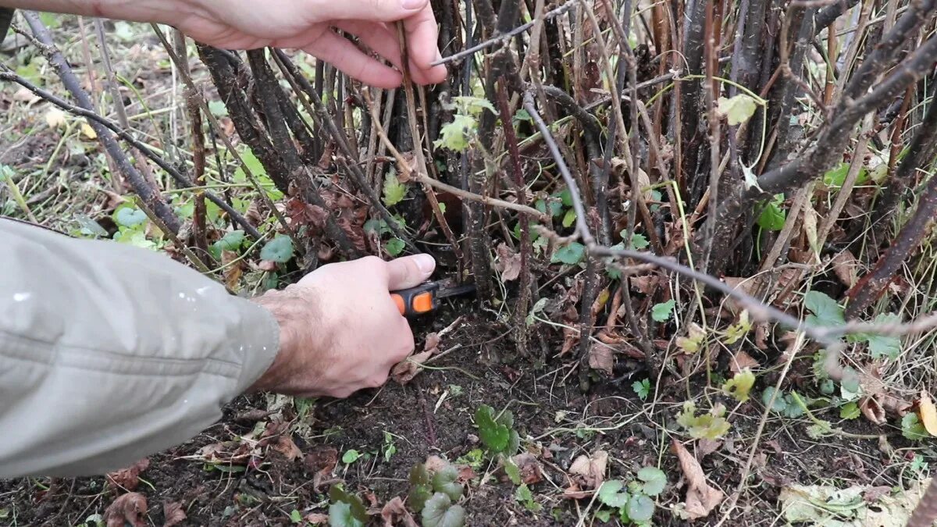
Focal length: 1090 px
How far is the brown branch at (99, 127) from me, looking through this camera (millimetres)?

I'd estimate 997 mm.

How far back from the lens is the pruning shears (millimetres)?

Around 938 mm.

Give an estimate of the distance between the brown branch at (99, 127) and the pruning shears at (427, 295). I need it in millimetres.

Somewhere around 344 mm.

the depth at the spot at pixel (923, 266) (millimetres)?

About 883 mm.

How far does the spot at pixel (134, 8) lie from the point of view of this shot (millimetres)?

I'd say 859 mm.

